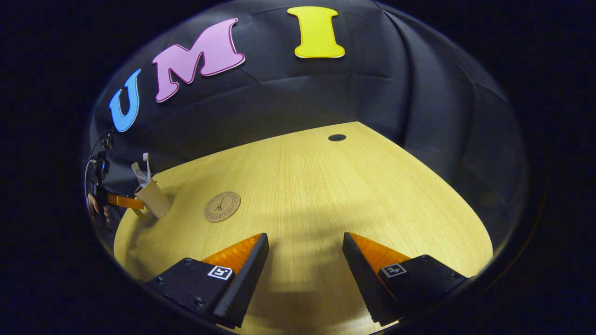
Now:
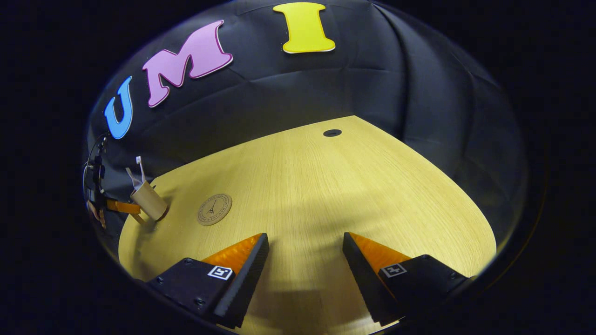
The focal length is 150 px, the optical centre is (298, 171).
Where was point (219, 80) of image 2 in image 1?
[230, 80]
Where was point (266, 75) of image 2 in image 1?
[276, 77]
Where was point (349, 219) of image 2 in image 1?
[356, 218]
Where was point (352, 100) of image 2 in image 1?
[357, 107]
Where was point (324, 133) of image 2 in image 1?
[329, 137]
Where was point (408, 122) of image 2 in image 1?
[409, 130]
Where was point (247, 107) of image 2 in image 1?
[256, 108]
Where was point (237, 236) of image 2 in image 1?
[247, 233]
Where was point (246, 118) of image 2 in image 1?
[253, 119]
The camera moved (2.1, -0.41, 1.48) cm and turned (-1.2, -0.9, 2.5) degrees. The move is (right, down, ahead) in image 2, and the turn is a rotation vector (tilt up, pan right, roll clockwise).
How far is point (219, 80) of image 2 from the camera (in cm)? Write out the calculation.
In image 1: (230, 80)
Lens distortion: too large to triangulate
Depth ~ 33.1 cm
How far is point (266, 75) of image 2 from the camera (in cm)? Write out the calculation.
In image 1: (276, 77)
Lens distortion: too large to triangulate
Depth ~ 35.6 cm
